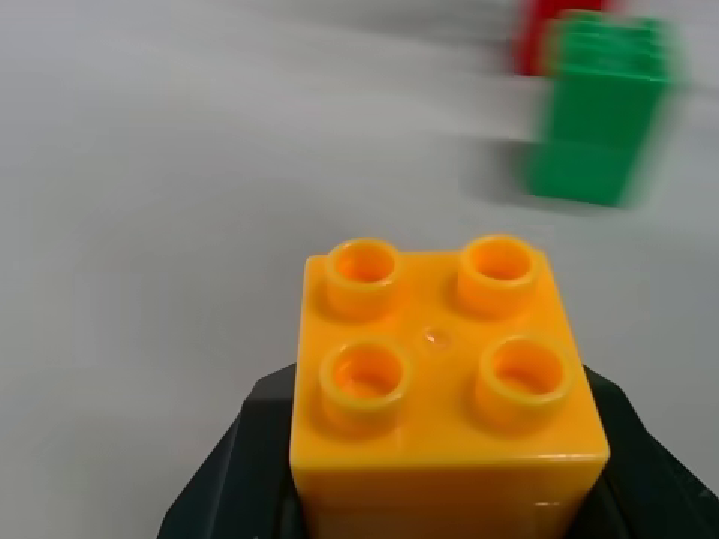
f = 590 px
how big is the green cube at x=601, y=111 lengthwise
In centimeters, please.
Around 5.0 cm

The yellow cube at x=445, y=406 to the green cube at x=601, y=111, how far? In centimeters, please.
Around 12.2 cm

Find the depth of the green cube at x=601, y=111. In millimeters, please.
Around 152 mm

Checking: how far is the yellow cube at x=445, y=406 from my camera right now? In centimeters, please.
Around 6.6 cm

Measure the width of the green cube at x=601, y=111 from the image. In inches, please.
Around 1.1 in

